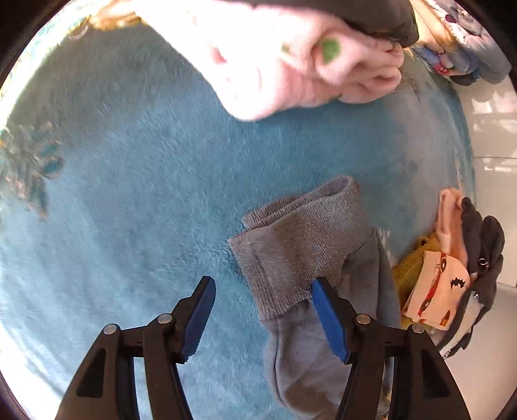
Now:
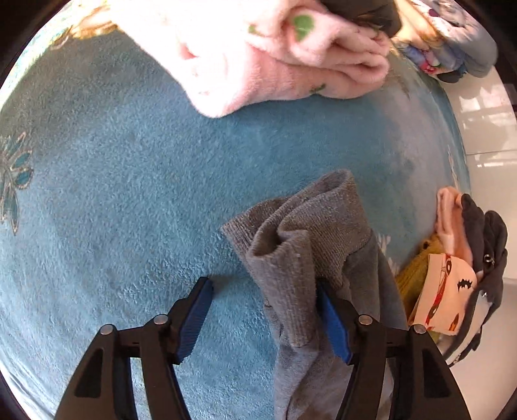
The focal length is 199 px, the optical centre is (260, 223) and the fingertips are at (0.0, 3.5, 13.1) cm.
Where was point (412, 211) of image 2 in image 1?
[413, 210]
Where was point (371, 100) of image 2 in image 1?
[383, 104]
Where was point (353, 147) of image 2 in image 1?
[363, 149]
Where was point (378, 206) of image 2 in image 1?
[381, 204]
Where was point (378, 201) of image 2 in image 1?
[381, 200]
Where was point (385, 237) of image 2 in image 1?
[385, 232]
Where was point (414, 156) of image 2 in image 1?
[419, 159]
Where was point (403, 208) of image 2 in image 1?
[404, 207]
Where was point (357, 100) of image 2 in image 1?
[370, 104]
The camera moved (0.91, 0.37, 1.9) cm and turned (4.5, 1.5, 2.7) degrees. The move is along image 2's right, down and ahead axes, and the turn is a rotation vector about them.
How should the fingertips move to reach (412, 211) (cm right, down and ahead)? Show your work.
Match in image 1: (413, 210)
Lens distortion: too large to triangulate
Depth by eye ≈ 18.5 cm
Right of the camera ≈ 18.0 cm
Down from the camera ≈ -1.5 cm
Offset = (right, down, depth) − fingertips = (18.0, -1.5, 18.5) − (0.0, 3.5, 13.1) = (18.0, -5.0, 5.4) cm
Would the fingertips close on that exact spot? no
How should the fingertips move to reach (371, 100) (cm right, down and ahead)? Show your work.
Match in image 1: (383, 104)
Lens distortion: too large to triangulate
Depth by eye ≈ 16.2 cm
Right of the camera ≈ 12.2 cm
Down from the camera ≈ -13.5 cm
Offset = (right, down, depth) − fingertips = (12.2, -13.5, 16.2) − (0.0, 3.5, 13.1) = (12.2, -17.0, 3.1) cm
Would the fingertips close on that exact spot? no
